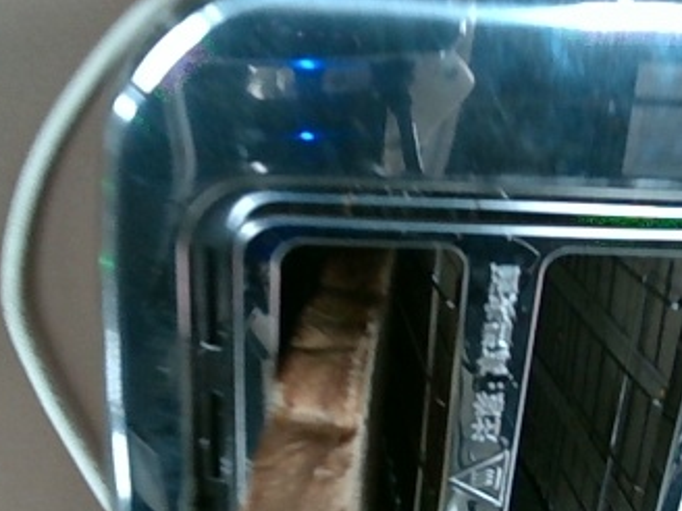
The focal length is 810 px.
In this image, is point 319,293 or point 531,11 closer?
point 531,11

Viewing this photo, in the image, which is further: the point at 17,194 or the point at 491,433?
the point at 17,194

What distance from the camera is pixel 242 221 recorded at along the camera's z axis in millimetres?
151

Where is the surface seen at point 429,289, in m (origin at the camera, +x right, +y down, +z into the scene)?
(0.019, 0.007, 0.173)

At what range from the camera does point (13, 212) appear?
0.331 metres

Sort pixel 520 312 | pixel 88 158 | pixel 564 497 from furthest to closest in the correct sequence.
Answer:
pixel 88 158
pixel 564 497
pixel 520 312

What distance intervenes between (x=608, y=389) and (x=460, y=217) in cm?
7.3

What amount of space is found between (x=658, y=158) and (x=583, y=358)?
69mm

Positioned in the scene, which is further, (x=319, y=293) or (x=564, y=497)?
(x=564, y=497)

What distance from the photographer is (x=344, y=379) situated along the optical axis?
0.537 feet

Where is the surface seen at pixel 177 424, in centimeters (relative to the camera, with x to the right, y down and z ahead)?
(-3.2, 3.4, 16.3)

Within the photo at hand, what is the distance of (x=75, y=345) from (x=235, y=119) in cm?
23.7

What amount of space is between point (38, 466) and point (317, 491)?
0.893ft

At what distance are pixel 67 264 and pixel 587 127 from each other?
0.251 metres

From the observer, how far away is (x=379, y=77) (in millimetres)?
142

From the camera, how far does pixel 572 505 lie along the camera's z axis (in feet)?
0.706

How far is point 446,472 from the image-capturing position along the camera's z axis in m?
0.173

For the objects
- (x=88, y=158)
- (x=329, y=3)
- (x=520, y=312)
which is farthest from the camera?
(x=88, y=158)

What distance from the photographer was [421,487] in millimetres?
179

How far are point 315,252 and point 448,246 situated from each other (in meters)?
0.029

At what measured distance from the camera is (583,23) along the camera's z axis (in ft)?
0.457

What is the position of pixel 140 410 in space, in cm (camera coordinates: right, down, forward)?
(-4.0, 3.1, 16.3)

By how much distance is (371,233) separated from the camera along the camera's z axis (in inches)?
6.02
